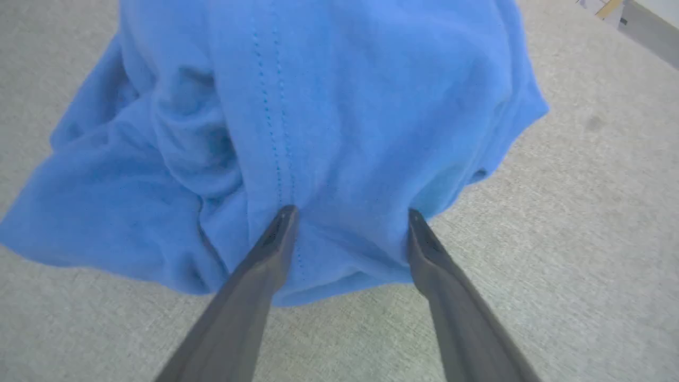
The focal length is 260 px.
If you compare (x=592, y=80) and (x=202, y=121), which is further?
(x=592, y=80)

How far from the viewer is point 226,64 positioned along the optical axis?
7.5 centimetres

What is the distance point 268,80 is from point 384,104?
38 mm

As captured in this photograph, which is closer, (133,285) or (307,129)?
(307,129)

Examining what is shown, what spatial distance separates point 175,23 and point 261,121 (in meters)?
0.04

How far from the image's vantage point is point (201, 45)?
7.5 centimetres

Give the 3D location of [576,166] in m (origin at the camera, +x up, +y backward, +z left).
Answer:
(0.013, -0.152, -0.140)

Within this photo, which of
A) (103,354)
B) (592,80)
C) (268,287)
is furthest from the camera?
(592,80)

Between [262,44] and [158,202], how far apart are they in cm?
6.9

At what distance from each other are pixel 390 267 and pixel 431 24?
90mm

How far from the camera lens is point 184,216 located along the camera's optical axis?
0.323 ft

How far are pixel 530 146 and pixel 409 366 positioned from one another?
0.14 m

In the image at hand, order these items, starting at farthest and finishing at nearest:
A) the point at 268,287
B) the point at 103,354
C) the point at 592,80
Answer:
1. the point at 592,80
2. the point at 103,354
3. the point at 268,287

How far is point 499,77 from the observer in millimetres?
84

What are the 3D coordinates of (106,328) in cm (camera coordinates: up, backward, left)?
(-6.6, -11.9, 11.2)

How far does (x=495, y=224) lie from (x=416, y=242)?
7.5cm

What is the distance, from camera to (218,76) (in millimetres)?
76

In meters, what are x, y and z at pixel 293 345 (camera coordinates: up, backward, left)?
(-0.072, -0.120, 0.022)

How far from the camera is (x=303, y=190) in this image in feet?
0.32

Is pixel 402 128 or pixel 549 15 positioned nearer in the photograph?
pixel 402 128

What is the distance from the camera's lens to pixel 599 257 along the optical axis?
0.455 ft

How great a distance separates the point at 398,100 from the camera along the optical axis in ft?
0.29

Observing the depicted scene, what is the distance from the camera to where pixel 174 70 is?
0.252 feet
